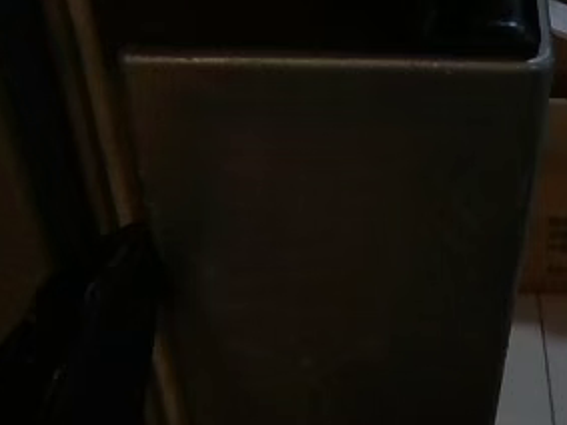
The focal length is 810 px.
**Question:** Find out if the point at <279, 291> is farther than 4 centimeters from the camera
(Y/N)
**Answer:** Y

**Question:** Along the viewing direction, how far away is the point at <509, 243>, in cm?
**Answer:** 9.9

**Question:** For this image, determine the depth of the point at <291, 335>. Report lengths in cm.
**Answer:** 11.2

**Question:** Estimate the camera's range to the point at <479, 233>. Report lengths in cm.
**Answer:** 9.9

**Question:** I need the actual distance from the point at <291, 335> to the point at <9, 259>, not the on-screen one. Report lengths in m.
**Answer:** 0.042

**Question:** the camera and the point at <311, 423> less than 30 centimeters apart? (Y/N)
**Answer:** Y

